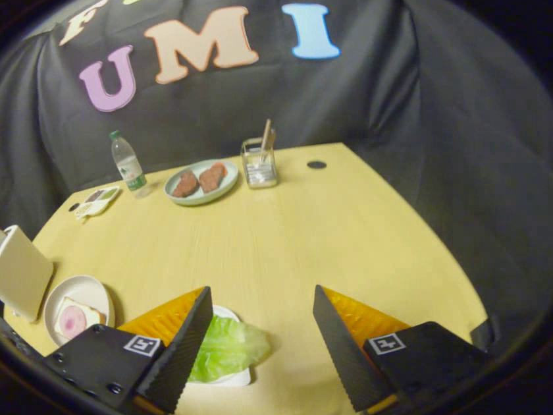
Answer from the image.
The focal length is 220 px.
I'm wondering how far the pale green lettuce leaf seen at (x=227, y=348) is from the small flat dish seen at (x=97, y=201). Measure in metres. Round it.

Best guess: 0.67 m.

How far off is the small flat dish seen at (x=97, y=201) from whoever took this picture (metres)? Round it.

Maybe 0.53 m.

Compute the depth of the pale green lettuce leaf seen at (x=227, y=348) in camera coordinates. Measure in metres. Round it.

Maybe 0.20 m.

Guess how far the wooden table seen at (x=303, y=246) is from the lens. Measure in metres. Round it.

Looks like 0.37 m.

